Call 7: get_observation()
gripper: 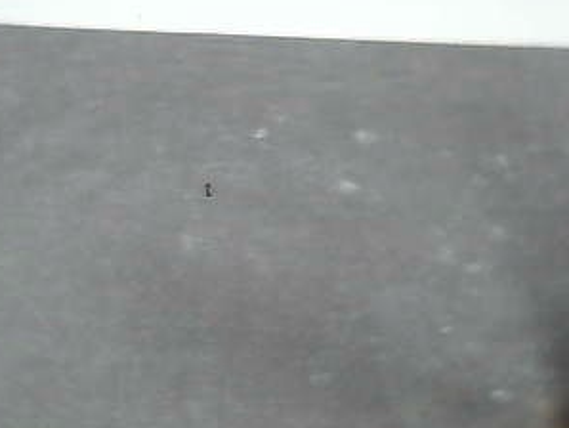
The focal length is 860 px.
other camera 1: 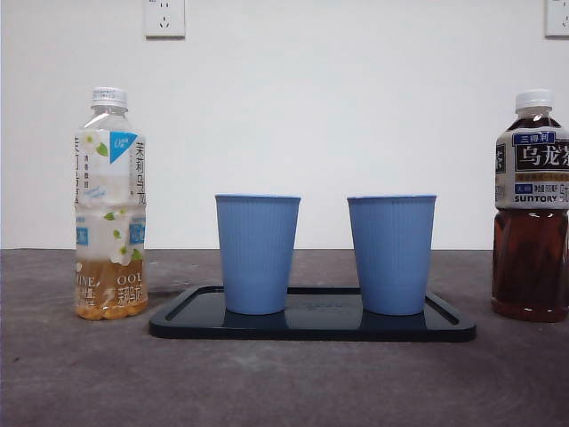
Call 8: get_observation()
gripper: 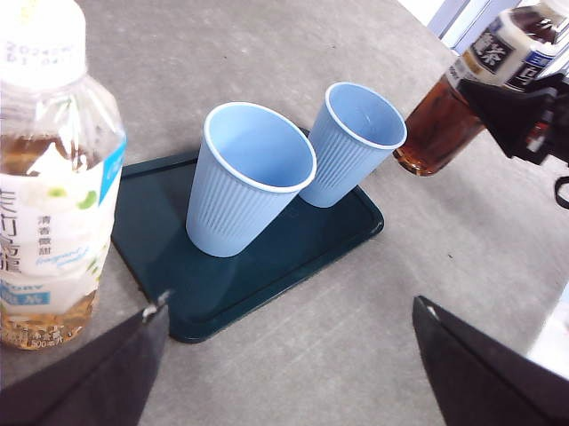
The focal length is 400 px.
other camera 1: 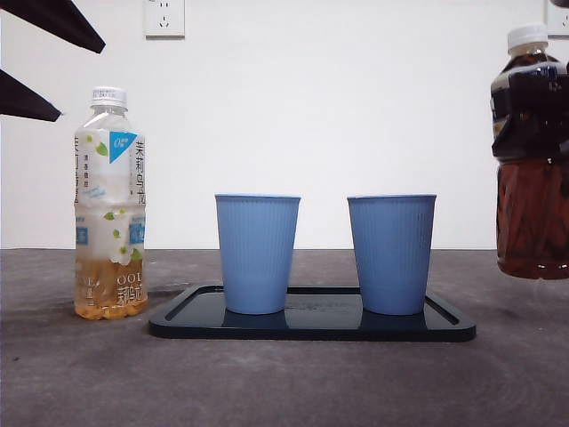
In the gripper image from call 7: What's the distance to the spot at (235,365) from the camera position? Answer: The spot at (235,365) sits about 0.338 m away.
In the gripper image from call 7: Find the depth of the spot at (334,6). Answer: The depth is 0.709 m.
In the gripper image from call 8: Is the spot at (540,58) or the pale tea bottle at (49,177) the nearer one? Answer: That would be the pale tea bottle at (49,177).
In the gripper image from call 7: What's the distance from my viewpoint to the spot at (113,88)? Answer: Maybe 0.596 m.
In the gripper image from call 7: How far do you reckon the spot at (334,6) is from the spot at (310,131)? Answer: Just about 0.196 m.
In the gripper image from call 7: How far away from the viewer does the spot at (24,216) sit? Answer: The depth is 0.434 m.
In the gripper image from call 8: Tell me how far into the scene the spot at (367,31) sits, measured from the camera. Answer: Looks like 0.747 m.
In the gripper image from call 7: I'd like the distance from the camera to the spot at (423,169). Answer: Around 0.505 m.
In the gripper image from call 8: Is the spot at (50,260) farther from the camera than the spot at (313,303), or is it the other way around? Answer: It would be the spot at (313,303).
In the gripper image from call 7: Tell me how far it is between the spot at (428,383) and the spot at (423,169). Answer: Around 0.194 m, point to point.
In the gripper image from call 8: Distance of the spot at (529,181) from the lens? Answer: 0.663 m, roughly.
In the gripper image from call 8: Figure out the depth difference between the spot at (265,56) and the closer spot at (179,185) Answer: The spot at (265,56) is 0.188 m farther back.
